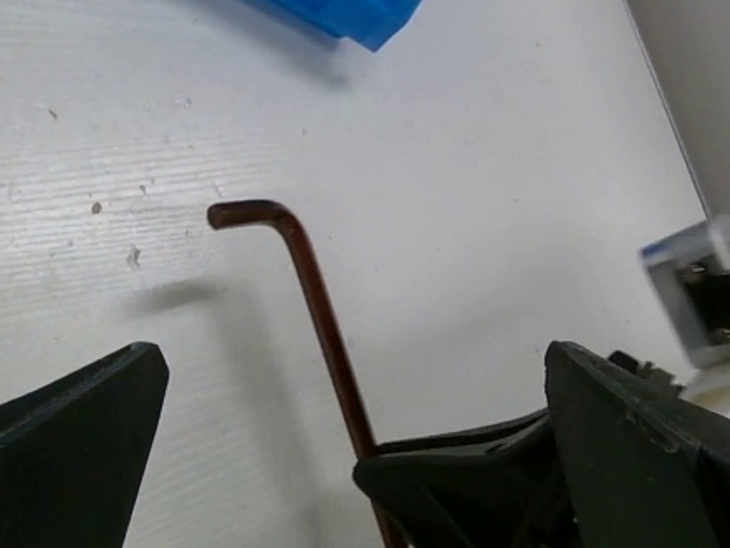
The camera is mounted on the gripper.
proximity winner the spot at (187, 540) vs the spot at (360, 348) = The spot at (187, 540)
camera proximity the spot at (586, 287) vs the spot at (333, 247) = The spot at (333, 247)
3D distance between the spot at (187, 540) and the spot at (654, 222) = 48 cm
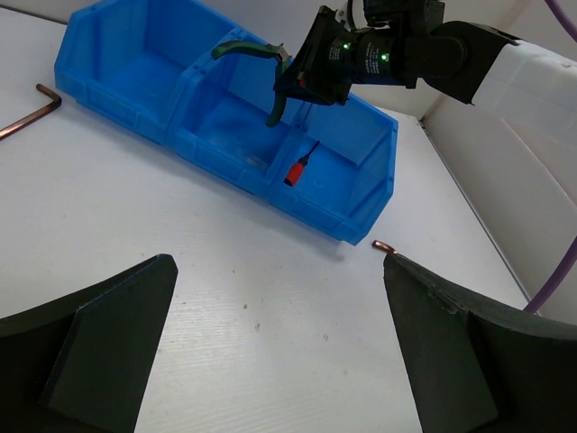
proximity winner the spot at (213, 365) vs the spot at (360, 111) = The spot at (213, 365)
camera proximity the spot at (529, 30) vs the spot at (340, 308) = The spot at (340, 308)
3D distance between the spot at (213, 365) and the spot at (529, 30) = 87 cm
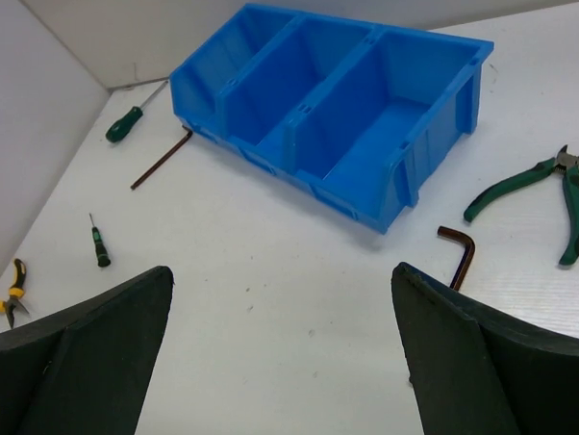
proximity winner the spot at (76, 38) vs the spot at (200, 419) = The spot at (200, 419)
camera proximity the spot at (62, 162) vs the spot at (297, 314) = The spot at (297, 314)
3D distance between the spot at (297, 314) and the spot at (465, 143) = 31 cm
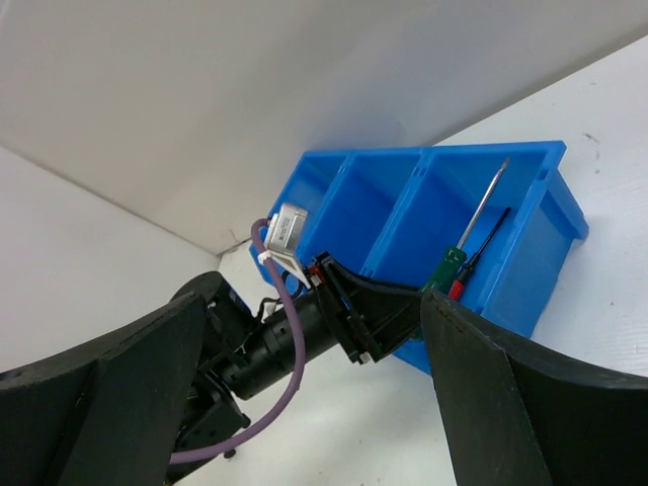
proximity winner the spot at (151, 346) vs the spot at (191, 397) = The spot at (151, 346)
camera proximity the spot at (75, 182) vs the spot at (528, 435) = The spot at (528, 435)
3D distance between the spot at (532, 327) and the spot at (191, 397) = 32 cm
